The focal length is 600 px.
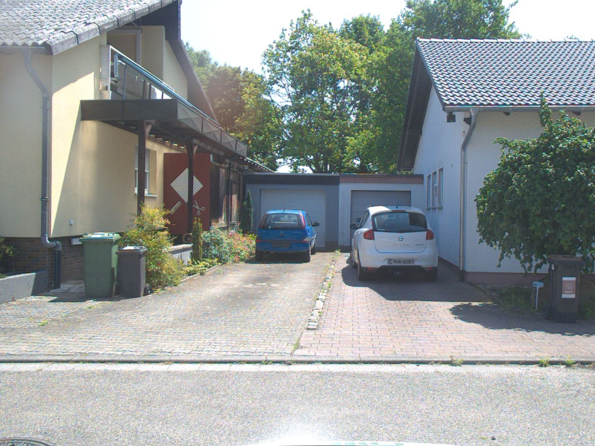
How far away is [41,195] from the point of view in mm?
11117

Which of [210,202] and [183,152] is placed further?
[183,152]

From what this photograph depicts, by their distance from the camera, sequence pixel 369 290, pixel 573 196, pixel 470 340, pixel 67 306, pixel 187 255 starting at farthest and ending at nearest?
1. pixel 187 255
2. pixel 369 290
3. pixel 67 306
4. pixel 573 196
5. pixel 470 340

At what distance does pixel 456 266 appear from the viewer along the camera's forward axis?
48.4 ft

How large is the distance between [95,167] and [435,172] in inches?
408

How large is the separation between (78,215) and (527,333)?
8668mm

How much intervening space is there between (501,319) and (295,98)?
4805cm

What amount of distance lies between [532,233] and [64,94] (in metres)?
8.69

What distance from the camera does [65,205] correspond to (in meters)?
11.6

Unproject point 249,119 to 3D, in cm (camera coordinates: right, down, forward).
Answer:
(-361, -744, 4547)

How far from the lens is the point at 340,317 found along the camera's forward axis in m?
8.92

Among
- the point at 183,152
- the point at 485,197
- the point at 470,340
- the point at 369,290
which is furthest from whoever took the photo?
the point at 183,152

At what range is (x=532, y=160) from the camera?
31.2ft

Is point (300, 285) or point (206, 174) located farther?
point (206, 174)

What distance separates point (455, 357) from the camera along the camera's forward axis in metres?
6.47

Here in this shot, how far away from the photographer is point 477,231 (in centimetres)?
1275

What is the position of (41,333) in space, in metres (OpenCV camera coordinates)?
(-3.12, 1.29, 7.50)

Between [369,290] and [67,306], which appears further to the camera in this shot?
[369,290]

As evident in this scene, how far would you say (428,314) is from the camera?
30.4 ft

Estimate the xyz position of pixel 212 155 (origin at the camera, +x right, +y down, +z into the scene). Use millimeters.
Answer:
(-2768, -2094, 19676)

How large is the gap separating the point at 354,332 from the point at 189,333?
2.12 metres

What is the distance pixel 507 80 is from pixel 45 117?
973cm

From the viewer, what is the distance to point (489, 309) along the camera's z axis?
962 centimetres
